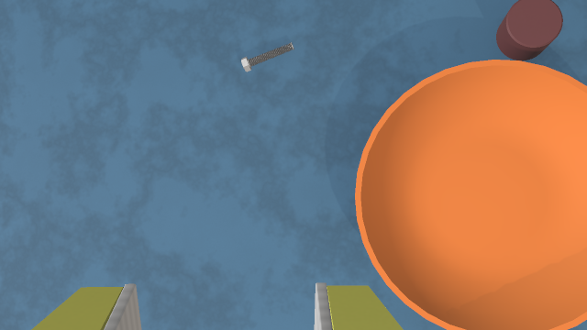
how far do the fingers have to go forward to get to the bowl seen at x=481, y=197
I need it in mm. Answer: 170 millimeters
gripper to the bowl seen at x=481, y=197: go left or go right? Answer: right
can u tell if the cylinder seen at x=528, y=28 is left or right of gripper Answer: right
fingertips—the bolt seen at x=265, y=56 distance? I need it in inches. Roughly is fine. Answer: 9 inches
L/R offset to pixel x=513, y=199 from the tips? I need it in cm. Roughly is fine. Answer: 13 centimeters right
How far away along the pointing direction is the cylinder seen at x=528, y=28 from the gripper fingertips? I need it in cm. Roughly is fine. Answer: 19 centimeters
